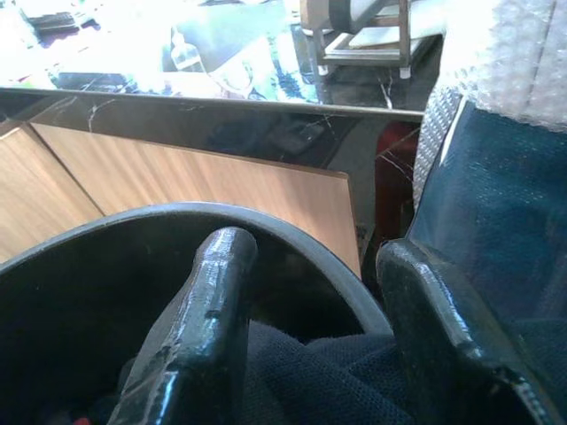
Quick one: depth of the spot at (477, 234)? Round it.
=> roughly 30 cm
Does the camera see the spot at (57, 266) at a greater distance than the spot at (324, 262)? Answer yes or no.
=> yes
How far does the spot at (513, 17) lie from the point of view of this shot? Round it.
=> roughly 17 cm
Using depth, how far is the spot at (477, 234) from the spot at (132, 141)? Round it.
=> roughly 71 cm
Give the depth of the spot at (525, 197) relative to the camera. Round it.
=> roughly 24 cm
Next, the distance between the spot at (324, 262) and the spot at (513, 17). Round it.
=> roughly 15 cm
